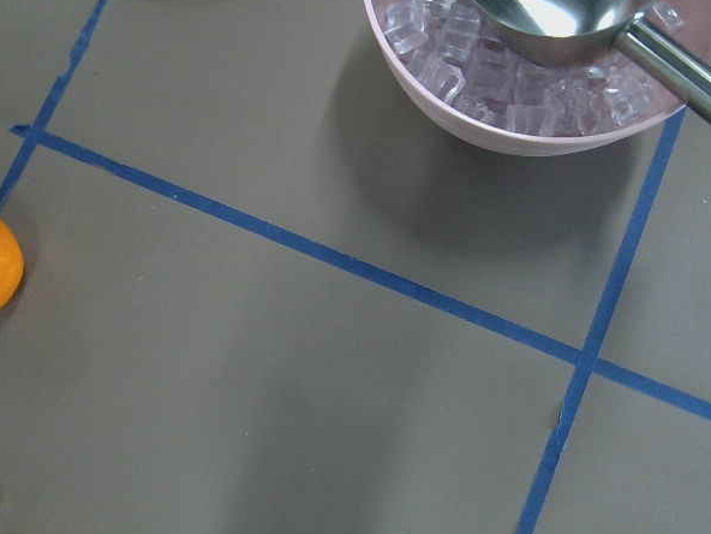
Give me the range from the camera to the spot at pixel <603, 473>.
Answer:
33.2 cm
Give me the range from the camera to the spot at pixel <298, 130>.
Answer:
37.7 cm
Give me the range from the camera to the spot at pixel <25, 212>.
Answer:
38.2 cm
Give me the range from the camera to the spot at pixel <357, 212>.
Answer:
36.6 cm
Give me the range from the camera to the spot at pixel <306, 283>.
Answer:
36.1 cm
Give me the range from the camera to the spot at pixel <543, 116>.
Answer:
30.9 cm
